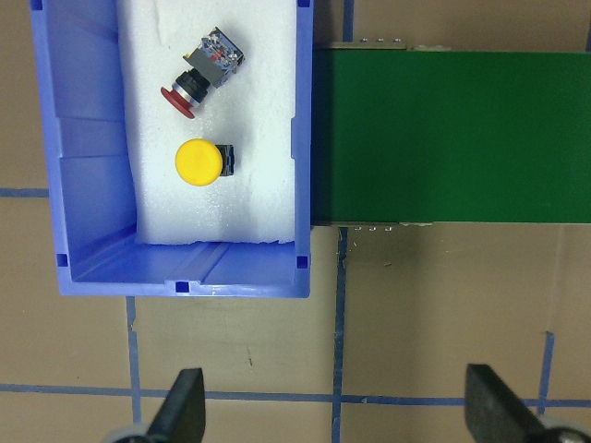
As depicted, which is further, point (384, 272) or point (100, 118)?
point (384, 272)

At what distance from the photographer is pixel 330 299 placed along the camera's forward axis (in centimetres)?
48.3

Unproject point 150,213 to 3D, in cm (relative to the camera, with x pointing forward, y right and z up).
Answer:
(43.4, -14.9, 1.0)

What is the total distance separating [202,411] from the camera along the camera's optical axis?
0.476 ft

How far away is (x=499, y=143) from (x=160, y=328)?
40.4cm

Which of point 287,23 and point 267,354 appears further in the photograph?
point 267,354

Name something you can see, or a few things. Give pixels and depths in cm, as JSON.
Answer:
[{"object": "white foam liner", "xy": [268, 199], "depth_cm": 42.9}]

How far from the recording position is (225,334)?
0.494 metres

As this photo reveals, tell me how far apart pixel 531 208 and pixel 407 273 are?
0.473ft

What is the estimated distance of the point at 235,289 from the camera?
0.336 metres

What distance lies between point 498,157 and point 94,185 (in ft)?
1.165

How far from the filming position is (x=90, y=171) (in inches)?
14.36

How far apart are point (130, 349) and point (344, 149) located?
34.1cm

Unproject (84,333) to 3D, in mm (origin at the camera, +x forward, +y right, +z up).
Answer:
(498, -249, -129)

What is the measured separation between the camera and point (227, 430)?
20.37 inches

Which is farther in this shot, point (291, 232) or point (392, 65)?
point (291, 232)

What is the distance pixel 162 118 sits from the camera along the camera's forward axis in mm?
418

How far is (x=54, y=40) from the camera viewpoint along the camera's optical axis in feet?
1.042
